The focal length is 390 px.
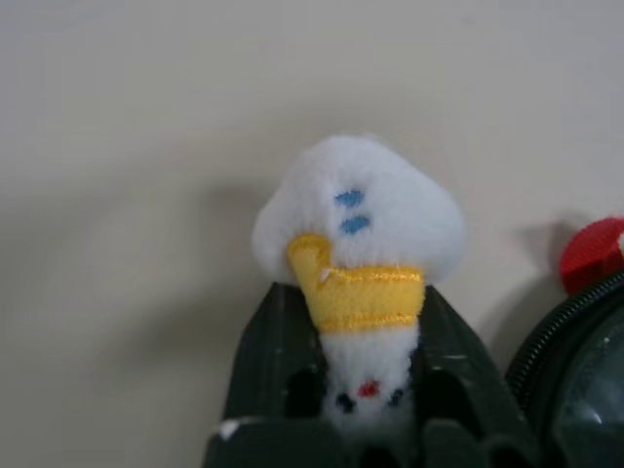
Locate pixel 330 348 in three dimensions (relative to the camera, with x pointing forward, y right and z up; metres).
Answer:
(0.064, 0.003, -0.019)

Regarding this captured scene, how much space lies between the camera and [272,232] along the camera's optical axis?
0.254 ft

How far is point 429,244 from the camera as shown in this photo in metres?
0.07

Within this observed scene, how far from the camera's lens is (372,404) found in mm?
62

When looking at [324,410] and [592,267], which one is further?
[592,267]

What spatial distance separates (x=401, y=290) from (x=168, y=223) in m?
0.07

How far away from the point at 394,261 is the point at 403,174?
0.02 m

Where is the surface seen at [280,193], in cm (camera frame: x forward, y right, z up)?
(8.0, -0.7, 0.9)

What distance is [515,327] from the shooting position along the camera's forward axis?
0.11 m

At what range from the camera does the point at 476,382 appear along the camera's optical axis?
2.35 inches

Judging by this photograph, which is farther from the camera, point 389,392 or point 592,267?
point 592,267

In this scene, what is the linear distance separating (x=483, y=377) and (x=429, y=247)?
0.078 ft

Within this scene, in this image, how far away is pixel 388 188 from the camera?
0.07m

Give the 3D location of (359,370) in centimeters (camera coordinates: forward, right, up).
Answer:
(6.3, 0.8, -2.2)

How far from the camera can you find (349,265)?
67 mm

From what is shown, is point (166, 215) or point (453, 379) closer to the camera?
point (453, 379)

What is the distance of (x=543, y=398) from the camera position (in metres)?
0.10

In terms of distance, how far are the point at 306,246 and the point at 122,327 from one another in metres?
0.05

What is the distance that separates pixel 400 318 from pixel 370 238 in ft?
0.05

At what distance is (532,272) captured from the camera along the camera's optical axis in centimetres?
12.1
